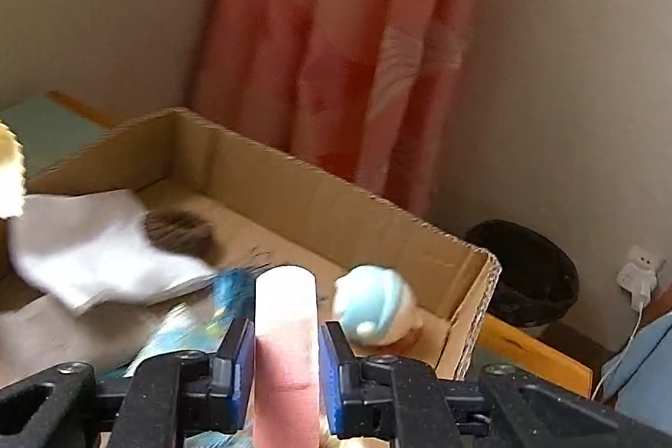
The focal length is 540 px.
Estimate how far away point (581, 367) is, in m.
0.36
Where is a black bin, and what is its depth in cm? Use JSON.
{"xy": [528, 270], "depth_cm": 104.7}
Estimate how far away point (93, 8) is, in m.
0.54
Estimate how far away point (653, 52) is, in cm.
80.2
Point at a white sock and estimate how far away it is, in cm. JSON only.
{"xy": [97, 249], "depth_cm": 31.9}
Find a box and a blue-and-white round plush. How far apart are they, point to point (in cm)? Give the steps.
Box: pixel (471, 313), depth ≈ 29.1 cm
Blue-and-white round plush: pixel (374, 295), depth ≈ 30.0 cm
Gap in the image plane ≈ 5.7 cm
Depth gap = 30.0 - 29.1 = 0.9 cm
Total distance = √(gap in the image plane² + depth gap²) = √(5.7² + 0.9²) = 5.8 cm
